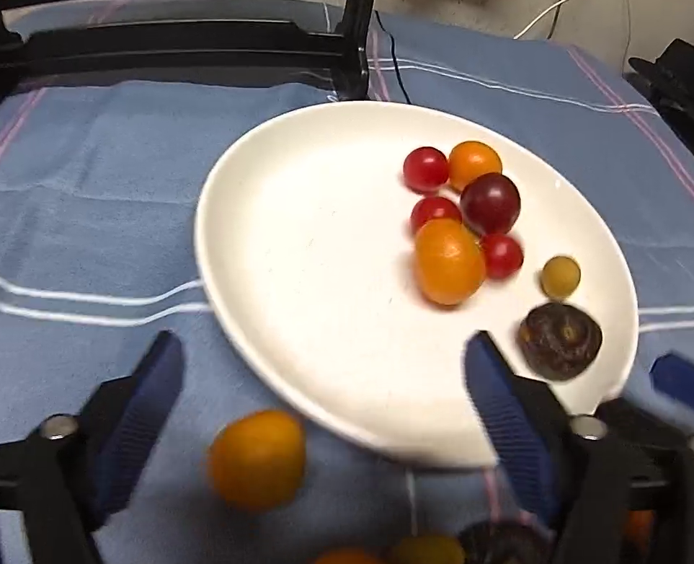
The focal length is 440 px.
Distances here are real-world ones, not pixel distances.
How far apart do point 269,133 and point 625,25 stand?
4.130 ft

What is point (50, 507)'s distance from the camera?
0.172 feet

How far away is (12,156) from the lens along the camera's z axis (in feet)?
0.822

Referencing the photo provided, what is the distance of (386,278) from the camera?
239 mm

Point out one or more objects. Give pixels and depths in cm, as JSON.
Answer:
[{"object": "white plate", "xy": [301, 255], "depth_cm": 23.7}, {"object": "table", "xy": [6, 197], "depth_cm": 22.7}, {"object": "dark brown wrinkled fruit", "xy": [561, 340], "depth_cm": 20.1}, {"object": "loose orange", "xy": [258, 461], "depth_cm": 14.6}]

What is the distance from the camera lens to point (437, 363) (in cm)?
21.1

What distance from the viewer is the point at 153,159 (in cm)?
27.6

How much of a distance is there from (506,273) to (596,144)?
268 millimetres

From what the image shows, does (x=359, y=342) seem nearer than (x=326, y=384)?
No

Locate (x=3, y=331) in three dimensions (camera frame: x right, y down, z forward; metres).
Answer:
(-0.174, 0.032, 0.176)

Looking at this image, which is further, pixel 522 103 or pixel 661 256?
pixel 522 103

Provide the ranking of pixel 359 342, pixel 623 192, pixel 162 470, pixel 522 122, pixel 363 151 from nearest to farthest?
pixel 162 470 → pixel 359 342 → pixel 363 151 → pixel 623 192 → pixel 522 122

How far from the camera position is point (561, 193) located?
284 millimetres

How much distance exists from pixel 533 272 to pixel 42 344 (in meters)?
0.279

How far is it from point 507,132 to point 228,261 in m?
0.295

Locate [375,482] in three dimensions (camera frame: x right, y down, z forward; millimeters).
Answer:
(13, 86, 175)

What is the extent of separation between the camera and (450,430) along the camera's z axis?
18.6 centimetres

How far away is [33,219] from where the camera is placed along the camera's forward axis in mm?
222
